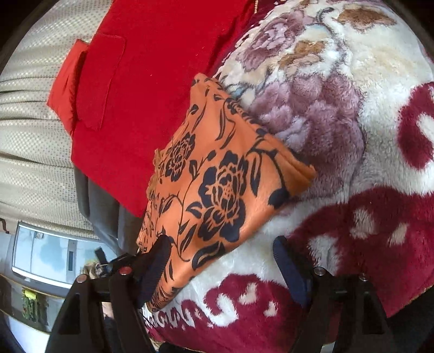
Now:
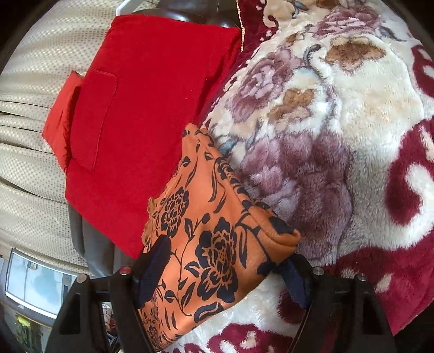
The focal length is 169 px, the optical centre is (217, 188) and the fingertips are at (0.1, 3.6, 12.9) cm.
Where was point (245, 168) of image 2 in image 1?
[253, 111]
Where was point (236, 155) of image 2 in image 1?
[245, 100]
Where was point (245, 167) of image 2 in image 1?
[253, 109]
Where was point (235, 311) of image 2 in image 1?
[237, 258]
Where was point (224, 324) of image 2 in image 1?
[223, 275]
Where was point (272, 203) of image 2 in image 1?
[281, 141]
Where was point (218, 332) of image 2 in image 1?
[216, 284]
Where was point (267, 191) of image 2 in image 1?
[276, 129]
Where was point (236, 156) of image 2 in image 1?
[245, 101]
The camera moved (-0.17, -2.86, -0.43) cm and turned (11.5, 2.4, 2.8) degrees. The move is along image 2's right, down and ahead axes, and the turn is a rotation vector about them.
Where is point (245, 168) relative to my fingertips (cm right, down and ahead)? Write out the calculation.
Match in image 1: (253, 111)
Lens distortion: too large to triangulate
Depth by eye ≈ 18.2 cm
Right of the camera = (x - centre x) · depth / focal length = (245 - 217) · 18.2 / 169 = 3.0 cm
Down from the camera = (y - centre y) · depth / focal length = (168 - 188) · 18.2 / 169 = -2.2 cm
From the fingertips = (right, down, depth) - fingertips = (3.0, -2.2, 18.2) - (0.1, 3.6, 12.9) = (2.9, -5.8, 5.3) cm
If I closed now, would that point be between the fingertips? no
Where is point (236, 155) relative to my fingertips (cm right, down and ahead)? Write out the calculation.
Match in image 1: (245, 100)
Lens distortion: too large to triangulate
Depth by eye ≈ 20.2 cm
Right of the camera = (x - centre x) · depth / focal length = (236 - 217) · 20.2 / 169 = 2.3 cm
Down from the camera = (y - centre y) · depth / focal length = (155 - 188) · 20.2 / 169 = -3.9 cm
From the fingertips = (right, down, depth) - fingertips = (2.3, -3.9, 20.2) - (0.1, 3.6, 12.9) = (2.2, -7.5, 7.3) cm
If I closed now, would that point be between the fingertips? no
